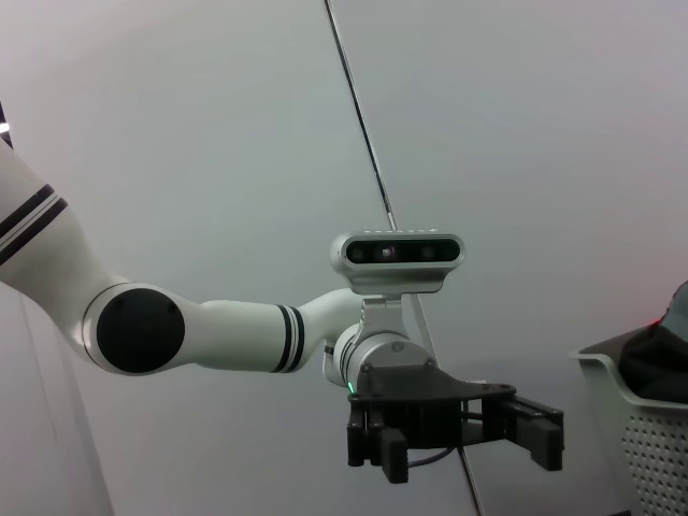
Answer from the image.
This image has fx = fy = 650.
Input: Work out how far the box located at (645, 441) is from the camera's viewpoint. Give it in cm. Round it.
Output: 51
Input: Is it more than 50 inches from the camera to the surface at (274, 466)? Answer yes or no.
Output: no
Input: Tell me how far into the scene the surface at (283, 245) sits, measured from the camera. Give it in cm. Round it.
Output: 69
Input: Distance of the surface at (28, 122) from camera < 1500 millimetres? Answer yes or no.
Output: yes
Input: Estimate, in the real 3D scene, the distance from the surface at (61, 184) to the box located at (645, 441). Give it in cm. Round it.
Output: 62
